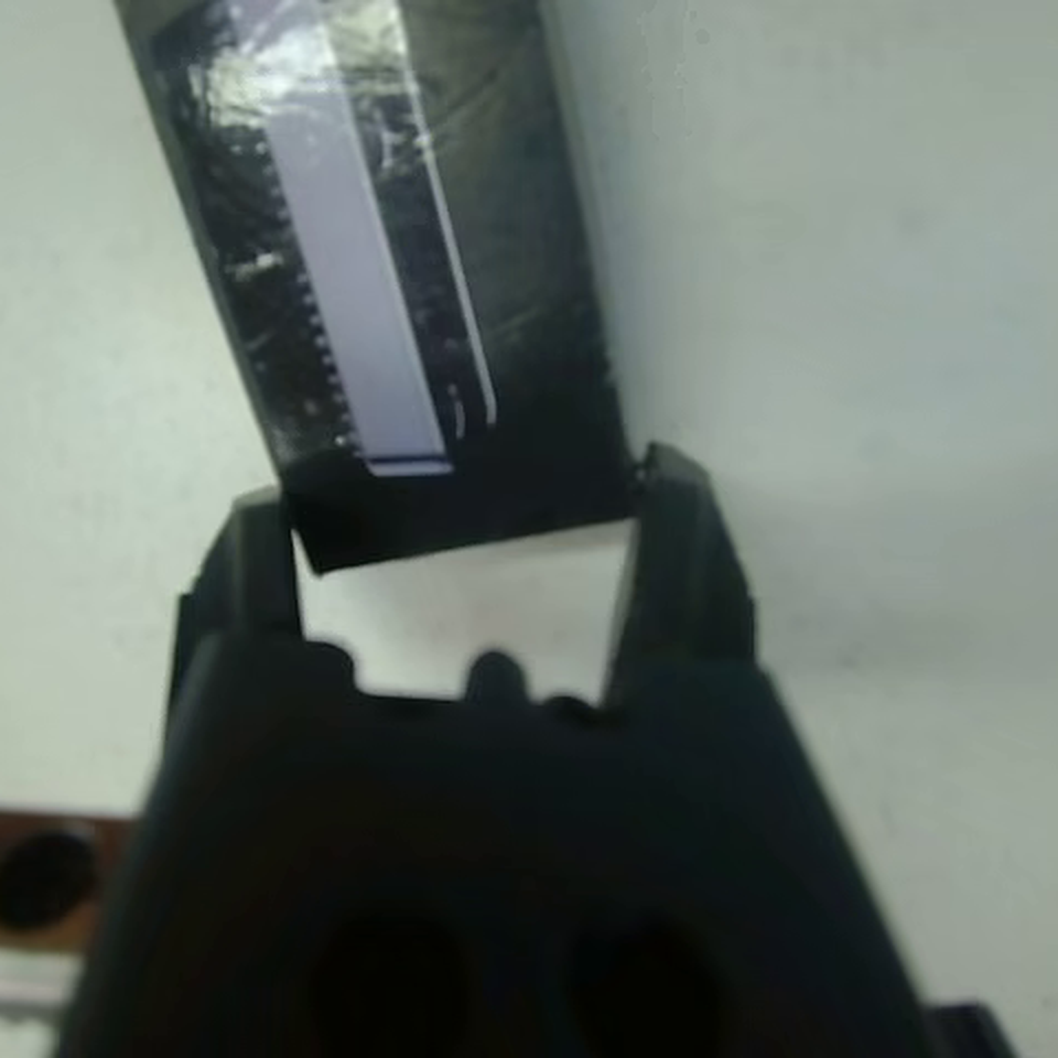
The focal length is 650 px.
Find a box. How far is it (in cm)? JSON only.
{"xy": [366, 153], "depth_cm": 8.7}
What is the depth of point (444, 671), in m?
0.127
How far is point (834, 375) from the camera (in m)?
0.108
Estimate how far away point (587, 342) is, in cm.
8.9
